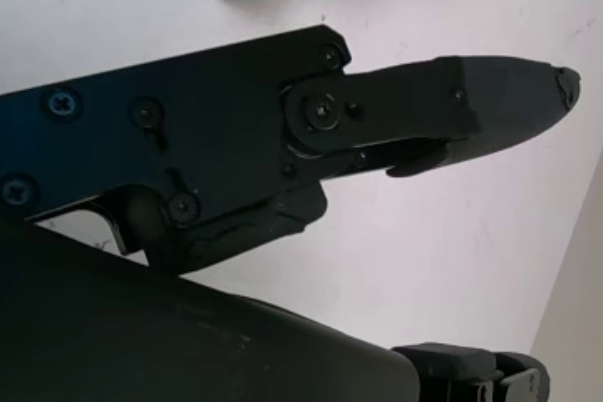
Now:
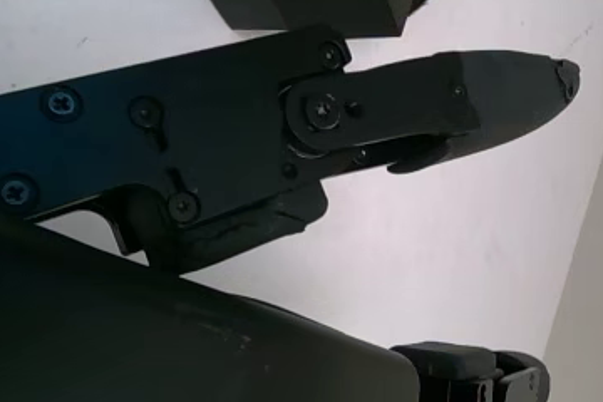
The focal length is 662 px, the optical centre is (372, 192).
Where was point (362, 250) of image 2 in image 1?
[346, 227]
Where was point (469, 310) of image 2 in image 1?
[456, 296]
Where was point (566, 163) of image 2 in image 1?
[564, 157]
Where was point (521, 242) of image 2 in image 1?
[513, 232]
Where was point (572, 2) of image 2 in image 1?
out of view
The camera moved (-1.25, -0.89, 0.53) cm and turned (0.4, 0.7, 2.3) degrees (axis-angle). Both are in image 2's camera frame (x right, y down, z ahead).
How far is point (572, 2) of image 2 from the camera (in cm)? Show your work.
In image 1: out of view, so can't triangulate
Estimated depth ~ 63.8 cm
